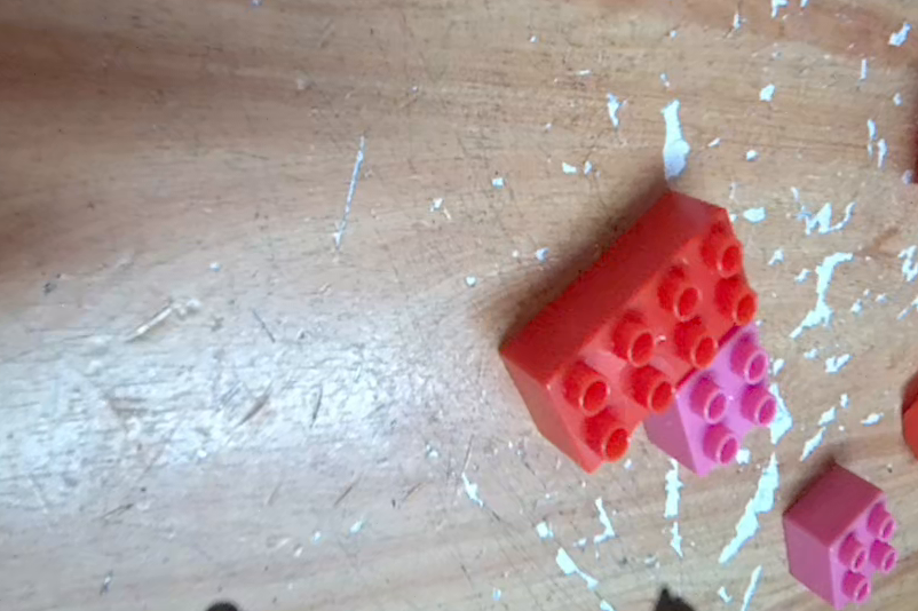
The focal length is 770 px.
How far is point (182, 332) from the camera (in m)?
0.145
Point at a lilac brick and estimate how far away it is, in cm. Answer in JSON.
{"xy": [720, 404], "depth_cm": 20.1}
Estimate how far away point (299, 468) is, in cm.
16.5
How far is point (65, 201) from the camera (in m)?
0.129
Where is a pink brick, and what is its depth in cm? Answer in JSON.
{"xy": [843, 528], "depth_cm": 26.5}
